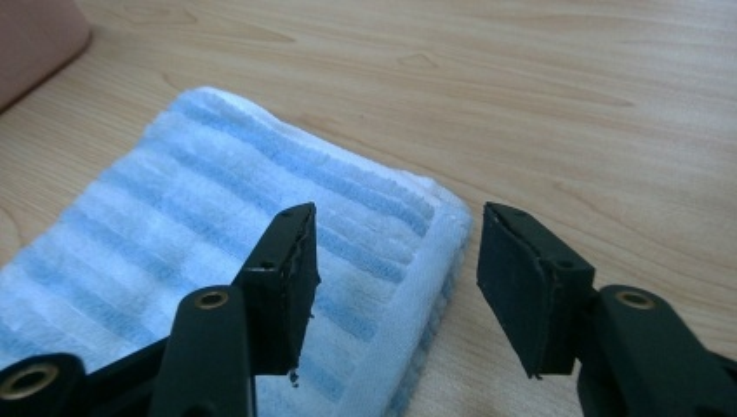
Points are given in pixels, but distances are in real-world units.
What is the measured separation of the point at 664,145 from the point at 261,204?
164 mm

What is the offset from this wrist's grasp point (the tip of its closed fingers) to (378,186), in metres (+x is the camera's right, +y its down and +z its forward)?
(-0.005, -0.016, 0.014)

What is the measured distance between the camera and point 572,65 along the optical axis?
185 millimetres

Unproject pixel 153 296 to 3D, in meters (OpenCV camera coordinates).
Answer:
(-0.065, 0.027, 0.115)

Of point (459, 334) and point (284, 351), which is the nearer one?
point (284, 351)

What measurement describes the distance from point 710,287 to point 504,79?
0.117 meters

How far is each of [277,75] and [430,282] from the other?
143 millimetres

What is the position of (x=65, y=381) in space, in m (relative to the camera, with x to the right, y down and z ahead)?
(-0.042, 0.024, 0.052)

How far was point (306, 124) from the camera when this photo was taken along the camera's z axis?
177mm

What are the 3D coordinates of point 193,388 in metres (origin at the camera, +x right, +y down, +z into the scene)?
(-0.022, 0.023, 0.048)

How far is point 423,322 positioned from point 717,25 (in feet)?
0.737

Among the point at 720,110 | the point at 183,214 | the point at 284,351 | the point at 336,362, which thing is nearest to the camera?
the point at 284,351

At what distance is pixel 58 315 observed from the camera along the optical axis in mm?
110

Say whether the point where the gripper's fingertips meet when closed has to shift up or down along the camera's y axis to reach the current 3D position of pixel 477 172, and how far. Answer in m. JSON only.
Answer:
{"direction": "up", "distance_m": 0.023}

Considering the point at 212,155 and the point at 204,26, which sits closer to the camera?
the point at 212,155

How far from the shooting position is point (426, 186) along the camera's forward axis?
127mm

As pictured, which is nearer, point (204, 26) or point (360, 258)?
point (360, 258)

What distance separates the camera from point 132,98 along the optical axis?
198 millimetres

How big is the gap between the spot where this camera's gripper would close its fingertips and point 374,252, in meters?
0.010

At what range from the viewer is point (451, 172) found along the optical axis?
0.156 meters

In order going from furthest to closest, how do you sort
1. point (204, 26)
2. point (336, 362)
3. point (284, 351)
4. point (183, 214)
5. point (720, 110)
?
point (204, 26) > point (720, 110) > point (183, 214) > point (336, 362) > point (284, 351)

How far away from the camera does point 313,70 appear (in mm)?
198

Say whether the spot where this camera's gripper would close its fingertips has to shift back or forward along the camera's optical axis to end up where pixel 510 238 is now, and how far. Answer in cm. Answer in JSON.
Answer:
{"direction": "back", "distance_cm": 2.9}

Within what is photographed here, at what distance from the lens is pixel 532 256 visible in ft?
0.244

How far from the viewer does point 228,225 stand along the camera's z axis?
127 mm
